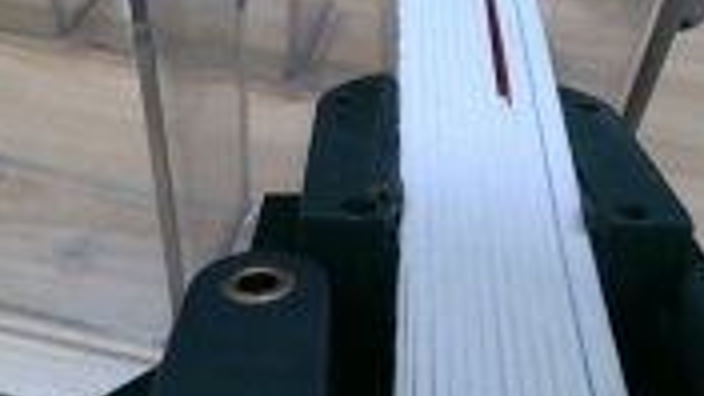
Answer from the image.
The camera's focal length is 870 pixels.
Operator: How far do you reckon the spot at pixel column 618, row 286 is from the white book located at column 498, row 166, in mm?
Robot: 16 millimetres
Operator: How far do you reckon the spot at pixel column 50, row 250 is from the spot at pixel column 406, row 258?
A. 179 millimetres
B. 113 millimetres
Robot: A. 179 millimetres
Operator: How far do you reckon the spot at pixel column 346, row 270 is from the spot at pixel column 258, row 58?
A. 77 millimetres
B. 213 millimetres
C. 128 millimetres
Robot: B. 213 millimetres
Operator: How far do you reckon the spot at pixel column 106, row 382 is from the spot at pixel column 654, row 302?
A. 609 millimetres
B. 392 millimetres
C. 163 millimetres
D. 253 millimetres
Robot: C. 163 millimetres
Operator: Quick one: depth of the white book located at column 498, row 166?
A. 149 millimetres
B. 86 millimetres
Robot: B. 86 millimetres
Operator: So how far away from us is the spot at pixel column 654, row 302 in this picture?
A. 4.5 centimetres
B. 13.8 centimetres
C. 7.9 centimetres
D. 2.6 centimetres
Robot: C. 7.9 centimetres
